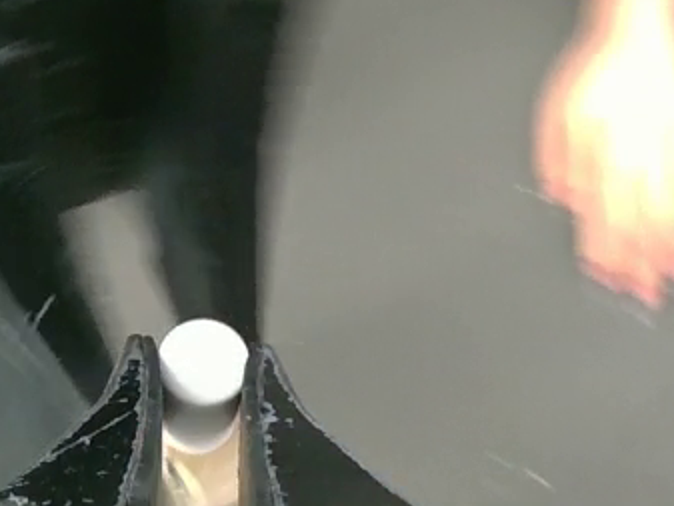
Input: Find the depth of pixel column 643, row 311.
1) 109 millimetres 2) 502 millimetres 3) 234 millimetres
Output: 2
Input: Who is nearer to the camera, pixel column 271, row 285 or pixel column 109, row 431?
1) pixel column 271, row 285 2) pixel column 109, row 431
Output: 2
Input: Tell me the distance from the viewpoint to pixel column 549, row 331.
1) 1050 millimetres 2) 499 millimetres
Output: 2
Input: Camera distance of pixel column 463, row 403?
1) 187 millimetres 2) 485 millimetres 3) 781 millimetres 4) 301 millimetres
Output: 2
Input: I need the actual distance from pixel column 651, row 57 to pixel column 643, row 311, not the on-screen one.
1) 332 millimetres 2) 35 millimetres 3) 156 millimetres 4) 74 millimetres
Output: 3
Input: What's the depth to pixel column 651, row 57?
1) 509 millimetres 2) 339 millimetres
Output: 1
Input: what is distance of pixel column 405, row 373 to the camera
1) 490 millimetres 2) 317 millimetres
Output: 1
